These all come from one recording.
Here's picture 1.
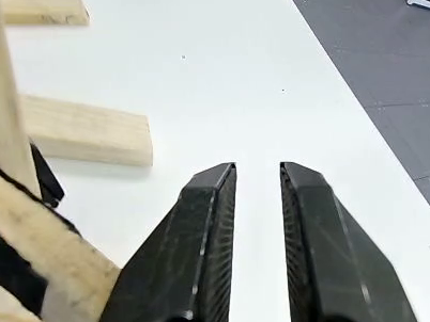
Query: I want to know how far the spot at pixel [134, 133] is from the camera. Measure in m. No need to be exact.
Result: 0.23
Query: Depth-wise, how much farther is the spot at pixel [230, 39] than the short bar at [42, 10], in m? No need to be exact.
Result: 0.07
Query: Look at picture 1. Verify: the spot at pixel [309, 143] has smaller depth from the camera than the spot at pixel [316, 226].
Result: Nope.
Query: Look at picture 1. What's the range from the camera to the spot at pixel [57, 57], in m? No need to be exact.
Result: 0.28
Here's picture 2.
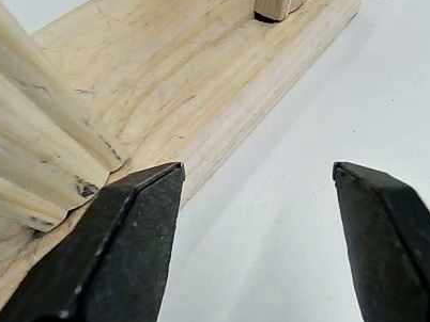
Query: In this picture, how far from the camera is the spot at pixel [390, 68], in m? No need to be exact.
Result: 0.17
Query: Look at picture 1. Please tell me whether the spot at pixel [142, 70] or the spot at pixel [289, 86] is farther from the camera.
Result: spot at pixel [289, 86]
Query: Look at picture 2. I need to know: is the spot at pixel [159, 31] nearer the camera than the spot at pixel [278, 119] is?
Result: Nope.
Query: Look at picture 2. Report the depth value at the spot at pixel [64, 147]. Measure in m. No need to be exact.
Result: 0.12
